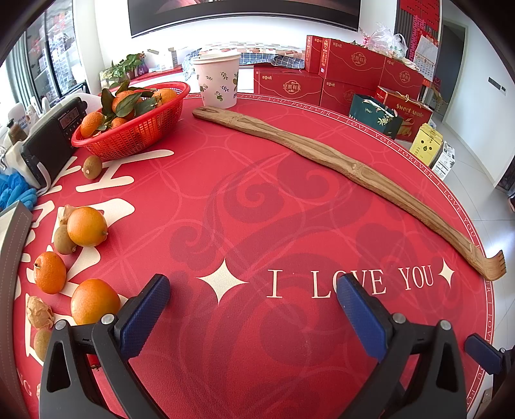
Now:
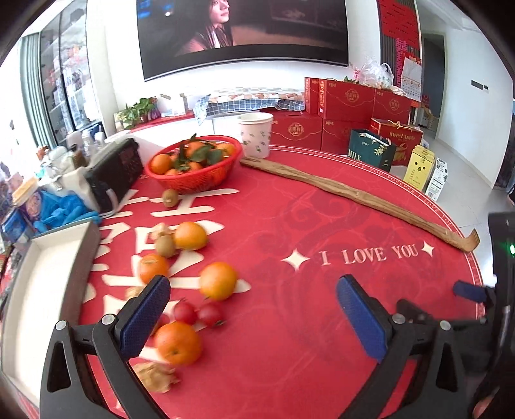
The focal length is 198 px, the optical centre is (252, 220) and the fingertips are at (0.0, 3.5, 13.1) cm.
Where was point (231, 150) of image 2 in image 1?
[169, 96]
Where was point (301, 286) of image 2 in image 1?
[220, 332]
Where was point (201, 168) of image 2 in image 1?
[122, 124]
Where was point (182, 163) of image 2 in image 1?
[107, 120]
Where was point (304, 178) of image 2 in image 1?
[273, 135]
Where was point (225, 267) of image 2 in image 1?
[94, 288]
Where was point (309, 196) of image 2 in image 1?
[275, 163]
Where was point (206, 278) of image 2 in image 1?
[73, 302]
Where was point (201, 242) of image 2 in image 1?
[95, 236]
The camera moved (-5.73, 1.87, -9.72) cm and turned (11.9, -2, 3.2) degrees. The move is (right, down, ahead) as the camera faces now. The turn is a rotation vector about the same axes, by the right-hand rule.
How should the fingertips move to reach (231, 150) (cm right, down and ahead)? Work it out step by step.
Match in image 1: (169, 96)
Lens distortion: too large to triangulate
Estimated depth ~ 29.5 cm
Right of the camera ~ -3.2 cm
Down from the camera ~ -10.9 cm
Offset = (right, down, depth) - fingertips = (-3.2, -10.9, 29.5) - (0.0, 3.5, 13.1) = (-3.2, -14.4, 16.4) cm
Is that point where the fingertips would close? no
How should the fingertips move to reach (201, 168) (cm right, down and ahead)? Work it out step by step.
Match in image 1: (122, 124)
Lens distortion: too large to triangulate
Estimated depth ~ 27.9 cm
Right of the camera ~ -7.5 cm
Down from the camera ~ -7.7 cm
Offset = (right, down, depth) - fingertips = (-7.5, -7.7, 27.9) - (0.0, 3.5, 13.1) = (-7.5, -11.2, 14.8) cm
Is that point where the fingertips would close? no
